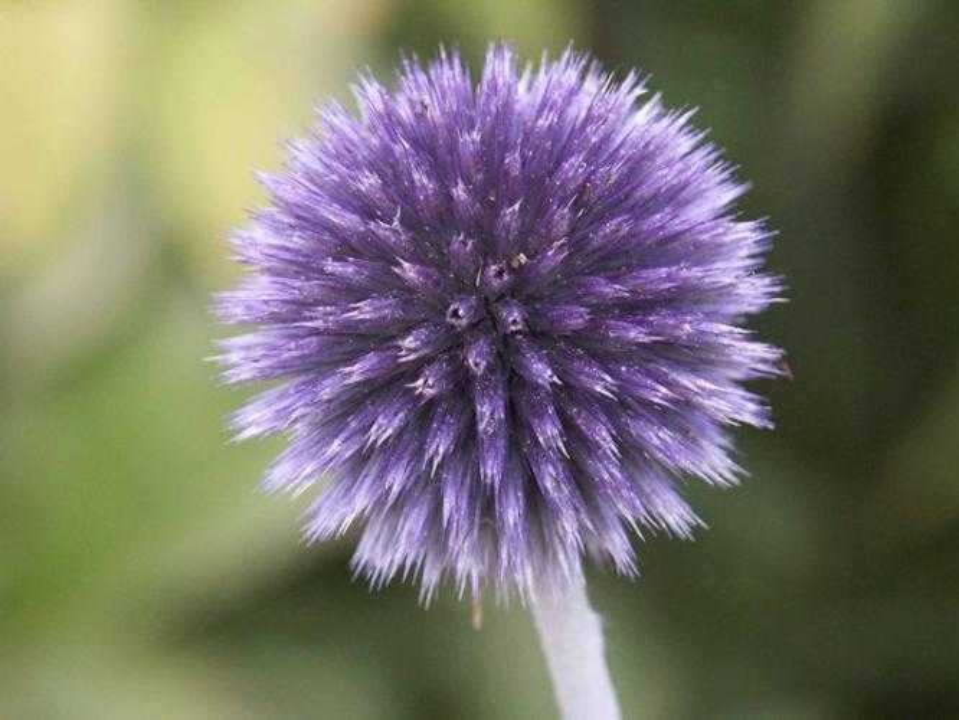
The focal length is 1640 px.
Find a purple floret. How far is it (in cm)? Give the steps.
Location: (498, 323)
Edge pixels: (269, 487), (719, 154)
Apparent size = √((719 - 269)² + (487 - 154)²) = 560 px
True size ≈ 4.0 cm
Distance = focal length × true size / apparent size = 1640 × 4.0 / 560 = 11.7 cm
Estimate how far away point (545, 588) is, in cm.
11.8
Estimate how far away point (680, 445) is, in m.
0.117
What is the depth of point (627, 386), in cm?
11.6
